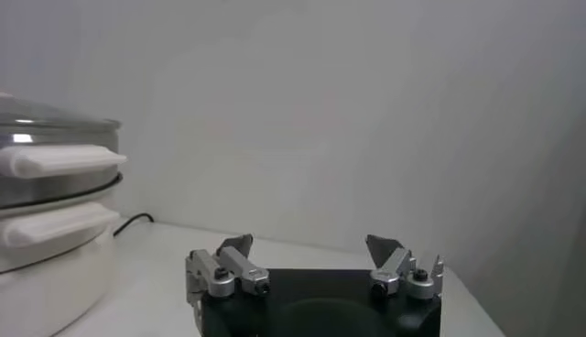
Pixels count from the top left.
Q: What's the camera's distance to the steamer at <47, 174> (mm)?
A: 238
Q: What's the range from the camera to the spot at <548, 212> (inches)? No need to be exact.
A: 22
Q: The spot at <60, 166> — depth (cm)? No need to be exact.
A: 24
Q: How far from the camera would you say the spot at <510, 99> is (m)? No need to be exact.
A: 0.53
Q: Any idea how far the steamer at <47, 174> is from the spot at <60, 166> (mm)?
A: 11
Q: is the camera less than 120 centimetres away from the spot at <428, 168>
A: yes
